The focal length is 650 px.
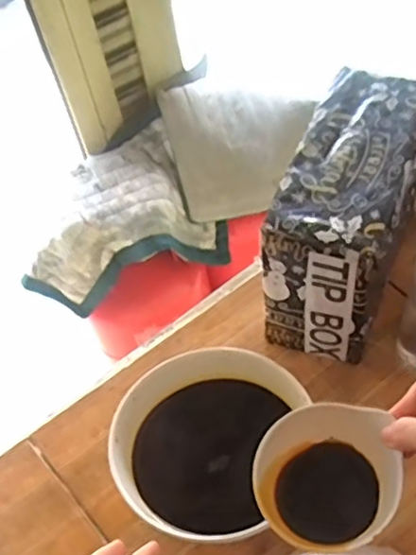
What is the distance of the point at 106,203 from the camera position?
1.207 metres

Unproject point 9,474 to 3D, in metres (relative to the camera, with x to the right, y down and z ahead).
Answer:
(-0.189, 0.190, 0.620)

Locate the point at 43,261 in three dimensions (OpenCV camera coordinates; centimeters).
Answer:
(-29.5, -2.2, 122.8)

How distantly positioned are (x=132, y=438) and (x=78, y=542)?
0.116 meters

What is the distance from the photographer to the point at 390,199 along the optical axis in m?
0.554

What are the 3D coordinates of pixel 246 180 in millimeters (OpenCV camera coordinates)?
(76, -178, 1271)

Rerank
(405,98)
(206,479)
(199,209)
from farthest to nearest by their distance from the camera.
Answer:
(199,209)
(405,98)
(206,479)

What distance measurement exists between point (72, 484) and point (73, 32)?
82.1 cm

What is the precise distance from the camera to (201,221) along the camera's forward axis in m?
1.267

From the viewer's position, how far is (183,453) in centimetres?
55.1

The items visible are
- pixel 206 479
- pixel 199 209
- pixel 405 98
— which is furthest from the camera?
pixel 199 209

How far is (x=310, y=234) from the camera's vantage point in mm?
540

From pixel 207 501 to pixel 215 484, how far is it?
0.054 feet

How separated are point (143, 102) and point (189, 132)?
13.3 centimetres

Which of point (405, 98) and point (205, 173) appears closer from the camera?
point (405, 98)

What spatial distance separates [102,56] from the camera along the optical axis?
1224 mm

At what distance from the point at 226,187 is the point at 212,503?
0.820 m

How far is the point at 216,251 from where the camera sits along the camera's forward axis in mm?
1323

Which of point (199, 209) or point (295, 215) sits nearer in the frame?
point (295, 215)

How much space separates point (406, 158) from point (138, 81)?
84.6 cm

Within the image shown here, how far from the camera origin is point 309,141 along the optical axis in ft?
2.004

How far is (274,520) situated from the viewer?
0.428m

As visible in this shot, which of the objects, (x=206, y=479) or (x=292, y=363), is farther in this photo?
(x=292, y=363)
